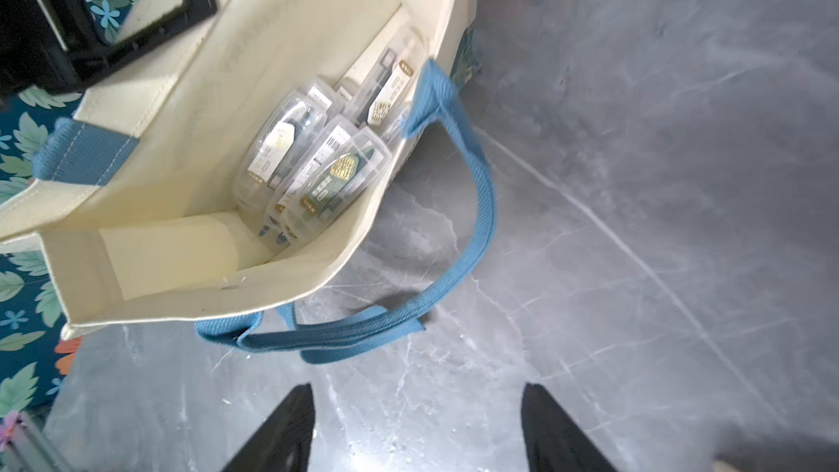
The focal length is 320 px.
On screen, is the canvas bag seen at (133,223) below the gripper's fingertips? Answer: no
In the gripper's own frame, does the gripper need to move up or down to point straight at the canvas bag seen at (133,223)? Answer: down
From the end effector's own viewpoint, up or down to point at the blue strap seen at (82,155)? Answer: up
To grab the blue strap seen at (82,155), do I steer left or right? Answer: left
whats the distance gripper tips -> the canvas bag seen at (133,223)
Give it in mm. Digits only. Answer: 276
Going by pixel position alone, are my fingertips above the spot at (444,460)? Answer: yes
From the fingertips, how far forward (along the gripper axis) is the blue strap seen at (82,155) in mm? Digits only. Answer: 120
